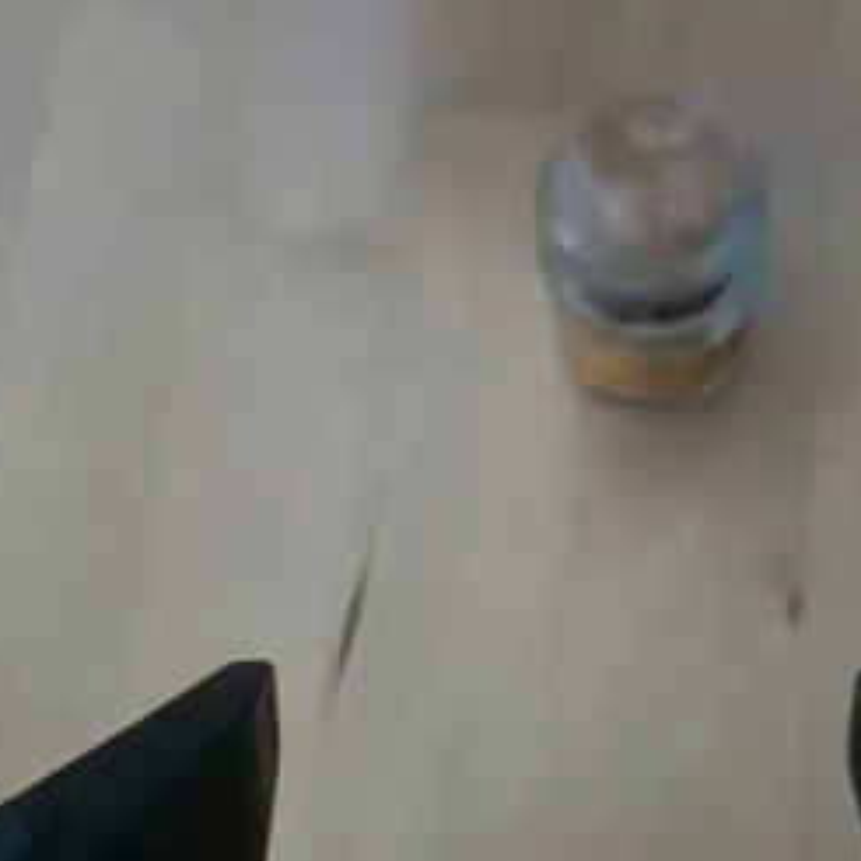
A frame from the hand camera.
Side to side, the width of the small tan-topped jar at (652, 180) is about 3.8 cm.
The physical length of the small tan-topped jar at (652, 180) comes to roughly 5.7 cm.
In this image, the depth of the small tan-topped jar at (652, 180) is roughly 18.7 cm.
